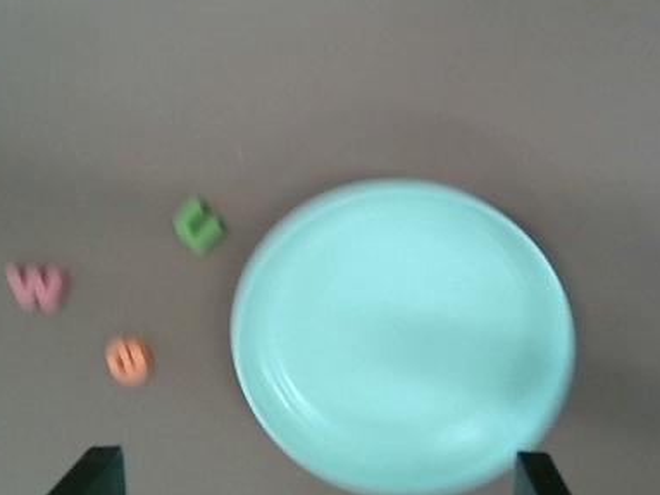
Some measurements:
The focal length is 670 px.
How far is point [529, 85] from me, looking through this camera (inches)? Close to 14 in.
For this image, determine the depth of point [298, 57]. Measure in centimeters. It's roughly 38 cm from the lens.
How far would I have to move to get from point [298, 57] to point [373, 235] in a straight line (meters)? My estimate is 0.11 m.
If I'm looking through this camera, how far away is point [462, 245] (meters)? I'd estimate 0.39 m.
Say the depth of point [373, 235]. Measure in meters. About 0.39 m from the camera.
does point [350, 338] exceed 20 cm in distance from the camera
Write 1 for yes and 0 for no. 1
